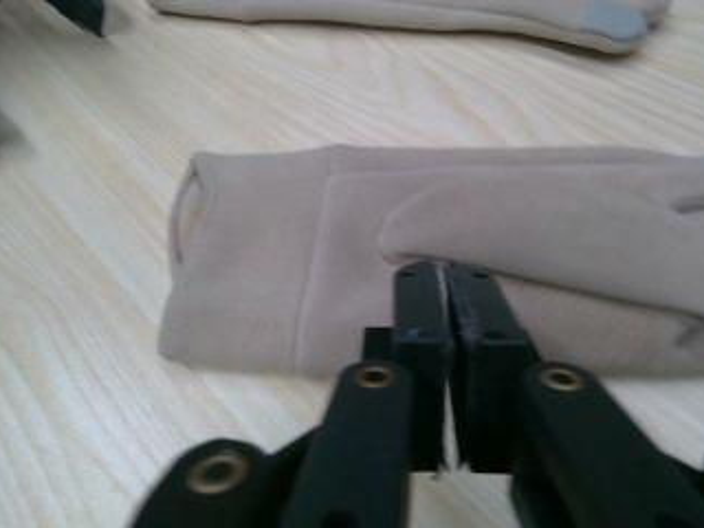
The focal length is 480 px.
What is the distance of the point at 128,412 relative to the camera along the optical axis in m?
0.151

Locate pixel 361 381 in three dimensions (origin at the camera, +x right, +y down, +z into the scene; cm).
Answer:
(0.2, 1.7, 7.0)

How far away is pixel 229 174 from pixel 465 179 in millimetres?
87

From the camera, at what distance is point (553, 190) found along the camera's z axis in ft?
0.488

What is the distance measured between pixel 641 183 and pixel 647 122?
44mm

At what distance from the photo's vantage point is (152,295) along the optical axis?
0.170 metres

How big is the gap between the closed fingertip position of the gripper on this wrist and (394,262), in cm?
4.2

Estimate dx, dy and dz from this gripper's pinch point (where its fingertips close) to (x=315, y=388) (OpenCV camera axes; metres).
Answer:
(-0.028, 0.030, 0.028)

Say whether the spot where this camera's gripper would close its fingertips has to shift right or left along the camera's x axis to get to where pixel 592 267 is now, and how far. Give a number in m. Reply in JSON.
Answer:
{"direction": "right", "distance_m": 0.048}

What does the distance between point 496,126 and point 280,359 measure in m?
0.123

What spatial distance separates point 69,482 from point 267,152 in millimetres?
129

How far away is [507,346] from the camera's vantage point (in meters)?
0.072

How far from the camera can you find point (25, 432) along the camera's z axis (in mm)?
153

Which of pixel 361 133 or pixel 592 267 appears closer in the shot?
pixel 592 267

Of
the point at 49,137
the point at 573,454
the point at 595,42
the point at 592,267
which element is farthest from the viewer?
the point at 49,137

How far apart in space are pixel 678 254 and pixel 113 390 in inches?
6.79

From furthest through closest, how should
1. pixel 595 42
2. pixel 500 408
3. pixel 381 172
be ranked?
pixel 595 42, pixel 381 172, pixel 500 408

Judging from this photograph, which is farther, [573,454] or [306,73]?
[306,73]

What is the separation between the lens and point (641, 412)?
12.2 centimetres

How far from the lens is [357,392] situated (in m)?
0.067

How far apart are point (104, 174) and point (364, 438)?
0.614 ft

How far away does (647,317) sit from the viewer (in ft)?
0.383

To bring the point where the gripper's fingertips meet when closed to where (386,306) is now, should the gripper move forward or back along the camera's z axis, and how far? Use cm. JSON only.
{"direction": "forward", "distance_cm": 2.7}

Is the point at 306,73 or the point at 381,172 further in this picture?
the point at 306,73

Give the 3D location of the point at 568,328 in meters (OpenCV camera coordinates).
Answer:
(0.057, 0.017, 0.122)

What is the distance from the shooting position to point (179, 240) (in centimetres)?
18.1

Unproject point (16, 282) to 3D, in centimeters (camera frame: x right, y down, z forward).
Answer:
(-12.1, 0.7, 18.2)
